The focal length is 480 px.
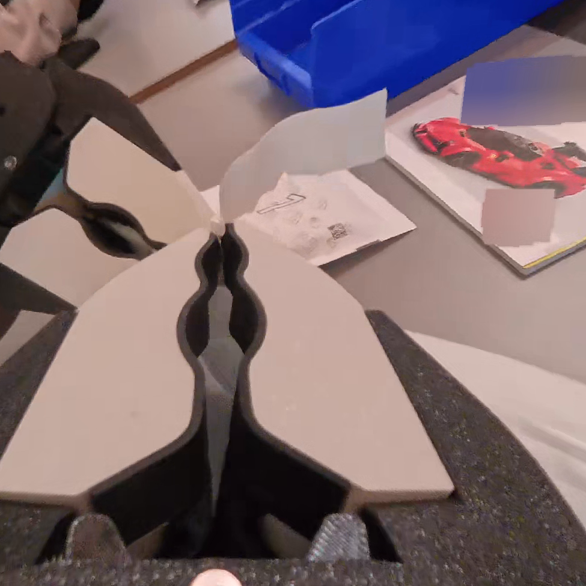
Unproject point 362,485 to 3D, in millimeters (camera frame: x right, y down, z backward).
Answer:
(9, 26, -68)

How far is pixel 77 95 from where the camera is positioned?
0.546 feet

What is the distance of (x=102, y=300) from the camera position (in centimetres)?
9.4

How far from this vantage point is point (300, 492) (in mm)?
70

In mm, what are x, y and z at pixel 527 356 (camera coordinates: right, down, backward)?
(117, 32, -272)

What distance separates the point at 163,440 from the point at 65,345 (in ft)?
0.093

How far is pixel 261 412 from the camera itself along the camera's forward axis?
0.075 metres

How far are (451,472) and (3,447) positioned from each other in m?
0.063

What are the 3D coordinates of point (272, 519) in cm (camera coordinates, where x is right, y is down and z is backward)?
(-1.3, 11.4, -25.1)

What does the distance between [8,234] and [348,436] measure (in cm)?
14.3

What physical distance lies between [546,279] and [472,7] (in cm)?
26.2

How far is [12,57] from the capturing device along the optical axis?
0.547 feet

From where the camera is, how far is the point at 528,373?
267mm

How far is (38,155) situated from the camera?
0.164 m

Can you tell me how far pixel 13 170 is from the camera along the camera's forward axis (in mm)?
158

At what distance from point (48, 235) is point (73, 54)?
0.794 metres

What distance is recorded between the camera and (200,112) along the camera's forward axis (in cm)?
55.4
